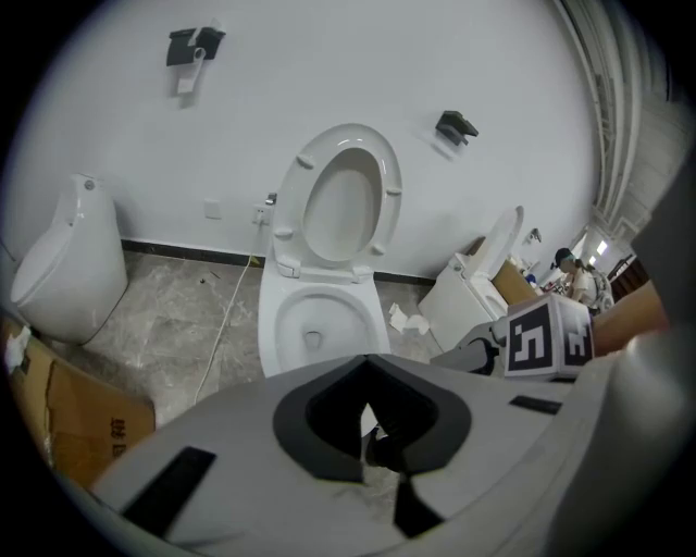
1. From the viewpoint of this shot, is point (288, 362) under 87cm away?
yes
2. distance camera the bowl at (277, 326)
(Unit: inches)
~14.7in
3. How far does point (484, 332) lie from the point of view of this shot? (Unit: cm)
~19.4cm
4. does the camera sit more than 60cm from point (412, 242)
yes
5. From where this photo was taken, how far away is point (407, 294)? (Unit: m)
~1.273m
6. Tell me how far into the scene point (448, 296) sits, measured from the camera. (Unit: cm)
~96.6cm
